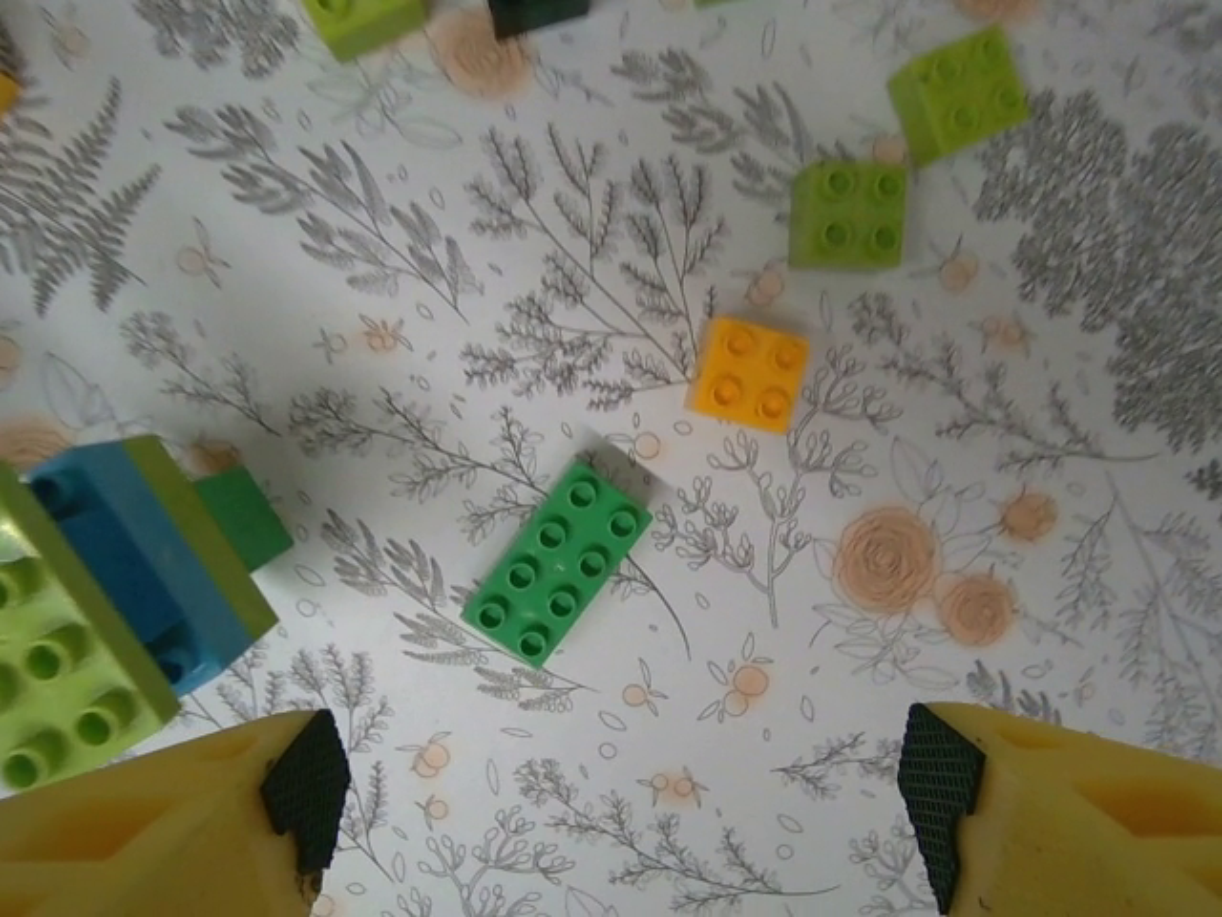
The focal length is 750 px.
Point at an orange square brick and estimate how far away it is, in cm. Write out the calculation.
Location: (753, 363)
Edge pixels: (701, 361), (799, 388)
Apparent size = sqrt((799 - 701)^2 + (388 - 361)^2) = 102 px
Real size: about 3.3 cm
Distance = focal length * real size / apparent size = 750 * 3.3 / 102 = 24.3 cm
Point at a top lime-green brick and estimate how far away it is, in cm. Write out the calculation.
Location: (961, 94)
Edge pixels: (938, 51), (977, 142)
Apparent size = sqrt((977 - 938)^2 + (142 - 51)^2) = 99 px
Real size: about 3.1 cm
Distance = focal length * real size / apparent size = 750 * 3.1 / 99 = 23.5 cm
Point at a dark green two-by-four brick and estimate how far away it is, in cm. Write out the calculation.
Location: (566, 553)
Edge pixels: (499, 642), (614, 487)
Apparent size = sqrt((614 - 499)^2 + (642 - 487)^2) = 193 px
Real size: about 6.2 cm
Distance = focal length * real size / apparent size = 750 * 6.2 / 193 = 24.1 cm
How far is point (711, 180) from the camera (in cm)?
25.0
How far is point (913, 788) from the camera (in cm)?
9.2
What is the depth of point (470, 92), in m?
0.24
